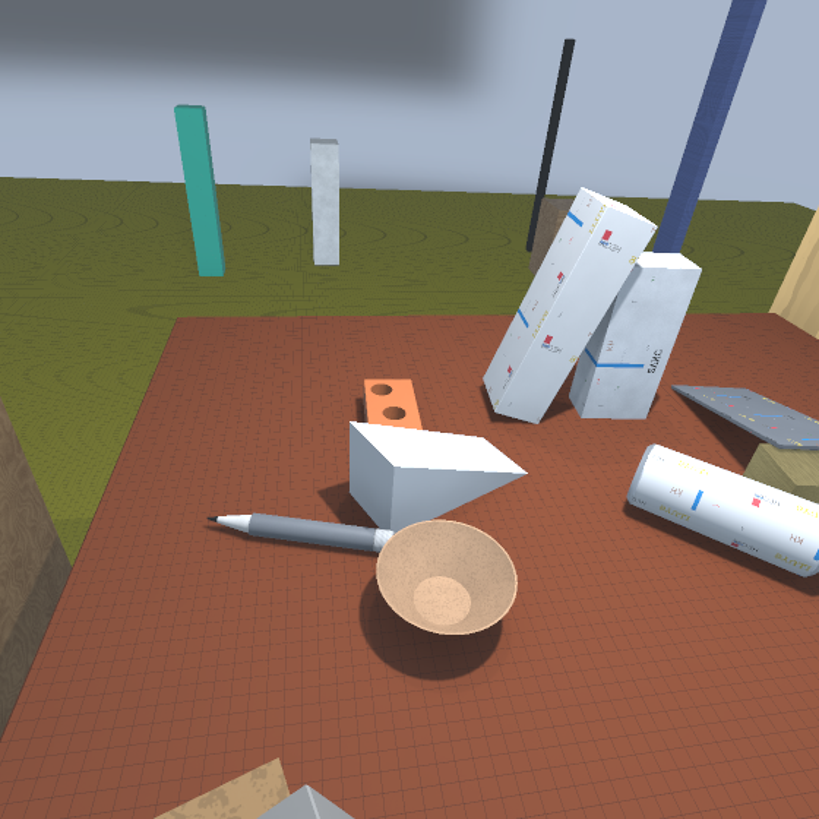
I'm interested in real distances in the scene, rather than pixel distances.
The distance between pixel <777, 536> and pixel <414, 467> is 261mm.
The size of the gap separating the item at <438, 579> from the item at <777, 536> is 135mm.
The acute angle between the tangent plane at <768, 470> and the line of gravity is 0°.
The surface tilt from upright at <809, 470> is 90°.
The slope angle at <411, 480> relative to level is 90°.
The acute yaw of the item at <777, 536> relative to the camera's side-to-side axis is 33°.
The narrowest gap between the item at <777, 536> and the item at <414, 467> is 82mm.
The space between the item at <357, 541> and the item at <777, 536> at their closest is 192mm.
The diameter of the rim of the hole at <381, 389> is 21mm.
